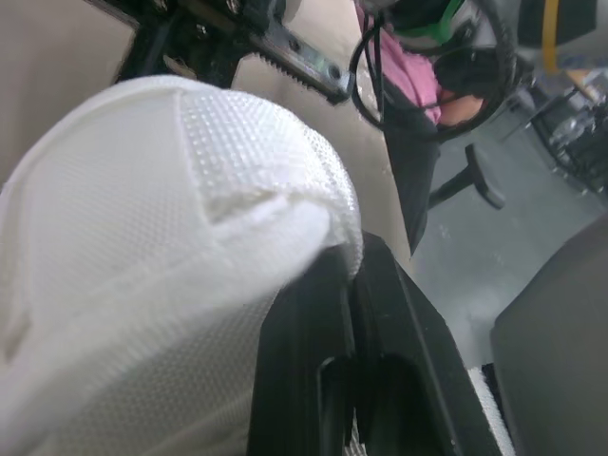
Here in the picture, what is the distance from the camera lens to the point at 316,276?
0.217ft

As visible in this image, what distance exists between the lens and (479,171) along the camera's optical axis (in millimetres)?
957

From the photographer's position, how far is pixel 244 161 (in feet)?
0.220

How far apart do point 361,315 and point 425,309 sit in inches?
0.44

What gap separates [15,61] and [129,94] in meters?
0.110

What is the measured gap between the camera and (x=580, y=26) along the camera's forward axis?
0.227m

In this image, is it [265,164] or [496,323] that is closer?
[265,164]

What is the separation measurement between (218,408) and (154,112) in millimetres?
61

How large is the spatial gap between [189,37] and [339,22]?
303mm

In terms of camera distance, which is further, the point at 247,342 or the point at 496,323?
the point at 496,323

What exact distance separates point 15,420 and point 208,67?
11.5 cm

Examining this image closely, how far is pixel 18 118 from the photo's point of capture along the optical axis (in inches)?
5.31

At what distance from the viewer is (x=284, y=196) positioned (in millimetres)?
67

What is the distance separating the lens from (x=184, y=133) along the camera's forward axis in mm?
70

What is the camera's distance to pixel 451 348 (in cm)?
6.0

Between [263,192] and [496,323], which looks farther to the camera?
[496,323]

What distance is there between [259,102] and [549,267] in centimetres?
22.6

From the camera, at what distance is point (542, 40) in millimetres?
242

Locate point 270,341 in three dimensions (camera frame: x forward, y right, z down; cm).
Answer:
(6.0, -0.6, 1.9)

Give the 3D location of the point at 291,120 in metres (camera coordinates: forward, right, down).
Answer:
(0.078, -0.003, -0.022)

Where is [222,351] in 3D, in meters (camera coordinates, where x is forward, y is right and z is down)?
(0.069, -0.015, 0.024)
